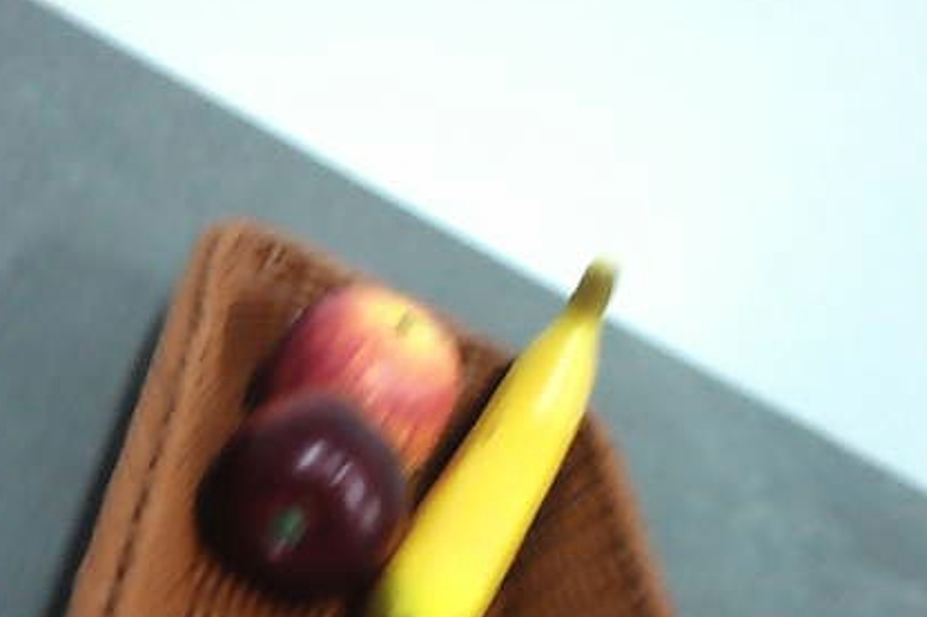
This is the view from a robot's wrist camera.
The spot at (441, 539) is 4.9 cm above the table.
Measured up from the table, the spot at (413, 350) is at 7.8 cm.
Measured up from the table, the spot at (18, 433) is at 0.0 cm.
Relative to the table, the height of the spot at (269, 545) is 3.1 cm.
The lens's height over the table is 22.0 cm.
